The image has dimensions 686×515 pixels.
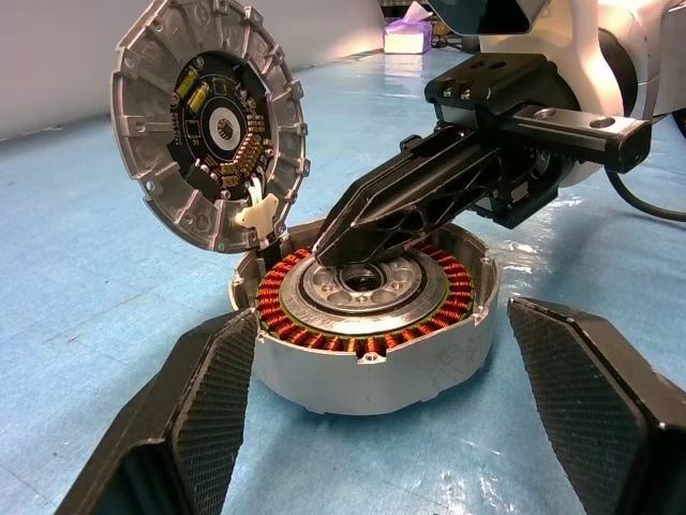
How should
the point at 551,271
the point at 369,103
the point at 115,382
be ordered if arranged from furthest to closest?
the point at 369,103, the point at 551,271, the point at 115,382

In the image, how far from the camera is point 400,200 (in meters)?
0.143

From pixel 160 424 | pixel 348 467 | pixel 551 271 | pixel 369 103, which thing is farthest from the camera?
pixel 369 103

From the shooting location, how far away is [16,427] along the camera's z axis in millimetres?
140

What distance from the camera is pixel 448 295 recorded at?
0.466 ft

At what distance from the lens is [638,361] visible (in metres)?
0.069

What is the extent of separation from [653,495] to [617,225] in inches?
8.69

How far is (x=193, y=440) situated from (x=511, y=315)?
0.087 meters

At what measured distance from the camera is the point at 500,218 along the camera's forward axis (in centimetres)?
16.2

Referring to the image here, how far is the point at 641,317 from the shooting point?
17.4cm

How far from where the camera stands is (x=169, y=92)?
0.417ft

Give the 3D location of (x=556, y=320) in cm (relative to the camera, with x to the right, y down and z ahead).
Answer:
(4.3, 1.2, 8.5)

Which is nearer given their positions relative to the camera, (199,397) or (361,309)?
(199,397)

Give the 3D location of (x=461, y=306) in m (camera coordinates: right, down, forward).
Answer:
(0.038, 0.014, 0.137)

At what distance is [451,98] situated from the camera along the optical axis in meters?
0.150

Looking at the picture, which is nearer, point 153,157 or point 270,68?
point 153,157

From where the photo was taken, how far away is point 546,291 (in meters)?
0.192

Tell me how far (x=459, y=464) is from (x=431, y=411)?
0.063ft

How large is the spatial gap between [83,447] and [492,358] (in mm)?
142

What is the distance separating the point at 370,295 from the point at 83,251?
192 mm

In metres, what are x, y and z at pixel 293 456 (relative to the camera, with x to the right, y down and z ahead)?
(-0.015, 0.059, 0.127)

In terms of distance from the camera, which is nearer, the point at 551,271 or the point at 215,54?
the point at 215,54
